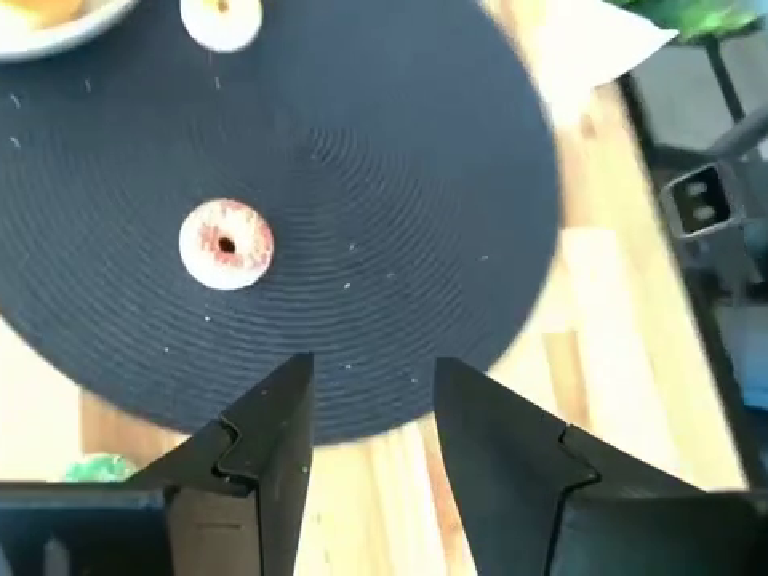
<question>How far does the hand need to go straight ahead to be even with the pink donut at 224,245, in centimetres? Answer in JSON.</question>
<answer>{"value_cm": 18.5}</answer>
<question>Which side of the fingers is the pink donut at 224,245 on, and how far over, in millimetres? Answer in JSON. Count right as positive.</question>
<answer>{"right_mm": -74}</answer>
